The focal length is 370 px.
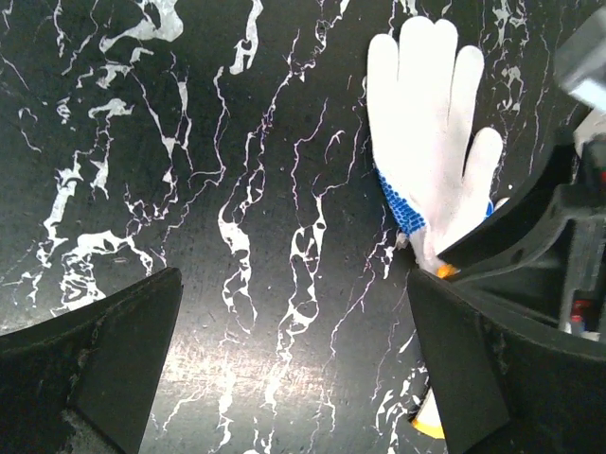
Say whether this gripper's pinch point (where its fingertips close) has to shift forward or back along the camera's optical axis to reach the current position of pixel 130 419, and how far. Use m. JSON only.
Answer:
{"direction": "back", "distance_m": 0.045}

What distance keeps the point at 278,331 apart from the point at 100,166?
0.515ft

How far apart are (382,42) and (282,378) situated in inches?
10.20

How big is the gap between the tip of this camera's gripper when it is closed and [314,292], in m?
0.13

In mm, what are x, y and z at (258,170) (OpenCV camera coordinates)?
(-25, -40, 248)

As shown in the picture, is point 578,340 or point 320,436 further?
point 320,436

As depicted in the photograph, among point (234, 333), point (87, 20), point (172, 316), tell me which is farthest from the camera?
point (234, 333)

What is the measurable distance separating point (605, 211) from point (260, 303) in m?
0.20

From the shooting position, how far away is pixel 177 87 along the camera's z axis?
0.731 ft

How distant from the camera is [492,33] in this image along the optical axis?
12.67 inches

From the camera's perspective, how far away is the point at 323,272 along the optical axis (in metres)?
0.28

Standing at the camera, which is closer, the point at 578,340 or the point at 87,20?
the point at 578,340

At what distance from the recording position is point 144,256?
22.5 cm

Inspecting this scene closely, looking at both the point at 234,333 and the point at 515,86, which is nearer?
the point at 234,333

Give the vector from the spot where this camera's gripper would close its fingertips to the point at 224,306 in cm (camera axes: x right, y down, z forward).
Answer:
(-4.7, 3.2, 9.8)

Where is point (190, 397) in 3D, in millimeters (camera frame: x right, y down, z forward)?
(-70, 111, 244)

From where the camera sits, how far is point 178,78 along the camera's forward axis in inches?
8.76

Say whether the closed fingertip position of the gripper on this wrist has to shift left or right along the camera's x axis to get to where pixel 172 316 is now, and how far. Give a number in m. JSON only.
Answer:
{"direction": "left", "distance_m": 0.045}

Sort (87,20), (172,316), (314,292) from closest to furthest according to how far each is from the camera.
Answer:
1. (172,316)
2. (87,20)
3. (314,292)

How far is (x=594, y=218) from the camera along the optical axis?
155 mm

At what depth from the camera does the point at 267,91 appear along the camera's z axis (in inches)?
9.66

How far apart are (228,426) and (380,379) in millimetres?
128

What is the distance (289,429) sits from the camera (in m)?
0.28

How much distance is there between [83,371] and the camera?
8.2 centimetres

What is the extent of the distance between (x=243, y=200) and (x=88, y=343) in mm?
169

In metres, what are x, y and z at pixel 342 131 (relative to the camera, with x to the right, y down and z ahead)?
(0.034, -0.072, 0.271)

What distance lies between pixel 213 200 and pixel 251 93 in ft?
0.24
